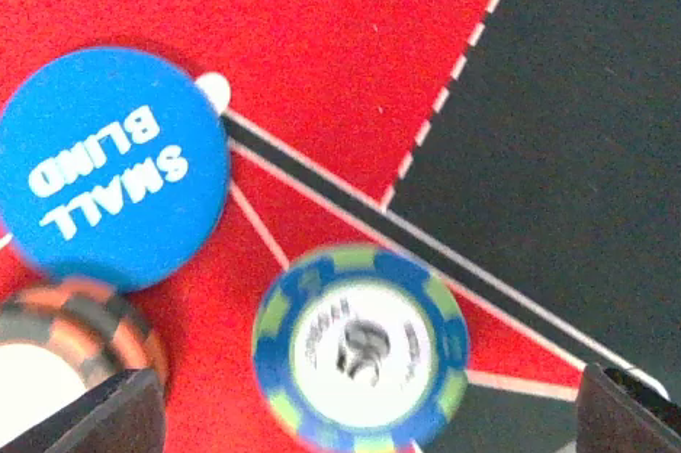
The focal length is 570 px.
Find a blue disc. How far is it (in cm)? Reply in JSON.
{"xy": [109, 161], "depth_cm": 11.2}
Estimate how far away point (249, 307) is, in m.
0.115
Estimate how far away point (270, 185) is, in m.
0.115
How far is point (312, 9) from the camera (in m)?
0.115
